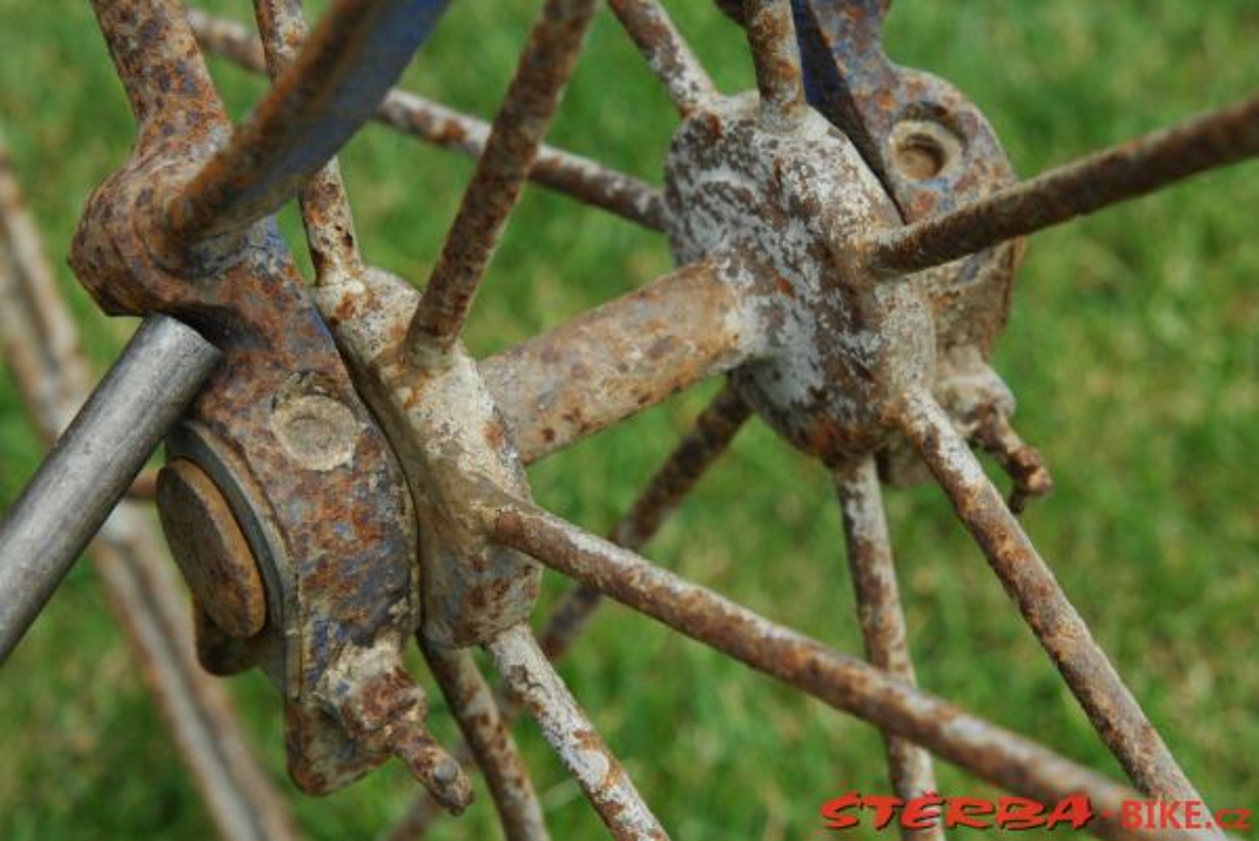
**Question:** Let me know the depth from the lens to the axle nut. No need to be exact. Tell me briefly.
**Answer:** Estimated at 56 cm.

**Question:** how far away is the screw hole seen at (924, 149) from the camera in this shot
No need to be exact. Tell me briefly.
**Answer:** Approximately 62 cm.

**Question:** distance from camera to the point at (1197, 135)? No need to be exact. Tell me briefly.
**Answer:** Approximately 48 cm.

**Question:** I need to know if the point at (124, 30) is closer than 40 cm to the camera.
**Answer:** no

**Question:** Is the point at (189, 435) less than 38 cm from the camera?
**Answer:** no

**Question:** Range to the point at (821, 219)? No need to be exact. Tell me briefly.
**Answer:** 58 cm, roughly.

